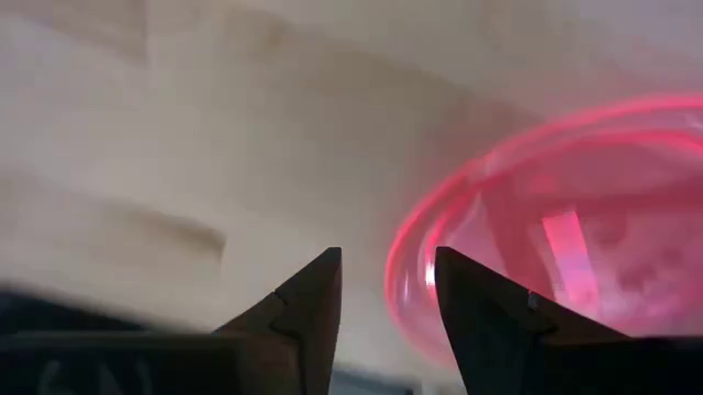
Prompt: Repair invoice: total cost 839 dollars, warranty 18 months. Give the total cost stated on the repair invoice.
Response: 839 dollars

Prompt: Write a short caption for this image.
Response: A robot gripper reaches down beside a round translucent dish.

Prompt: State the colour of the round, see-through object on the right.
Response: It is bright pink.

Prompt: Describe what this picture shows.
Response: A blurry close-up shows two dark gripper fingers above a pale, wood-like surface, with a round, see-through dish partly in view on the right.

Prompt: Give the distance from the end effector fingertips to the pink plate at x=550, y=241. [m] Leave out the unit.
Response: 0.081

